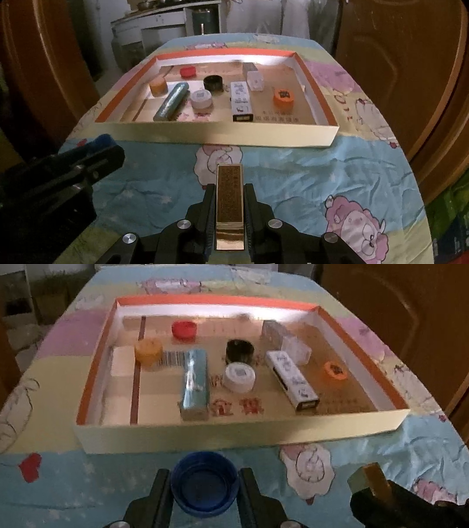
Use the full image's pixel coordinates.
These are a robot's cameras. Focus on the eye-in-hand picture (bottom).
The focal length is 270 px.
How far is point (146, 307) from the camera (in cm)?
33.5
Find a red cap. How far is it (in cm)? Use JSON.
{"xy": [184, 330], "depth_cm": 30.1}
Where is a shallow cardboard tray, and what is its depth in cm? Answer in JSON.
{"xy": [244, 432], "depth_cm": 19.0}
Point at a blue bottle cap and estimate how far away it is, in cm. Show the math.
Location: (204, 489)
Opposite edges: (203, 451), (206, 518)
Span in pixels = sqrt((206 - 203)**2 + (518 - 451)**2) = 67 px
Real span ~ 3.0 cm
Depth = focal length * real span / span in pixels = 270 * 3.0 / 67 = 12.1 cm
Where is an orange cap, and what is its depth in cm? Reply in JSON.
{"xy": [335, 369], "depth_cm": 27.3}
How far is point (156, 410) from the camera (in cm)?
22.4
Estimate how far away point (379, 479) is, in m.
0.14
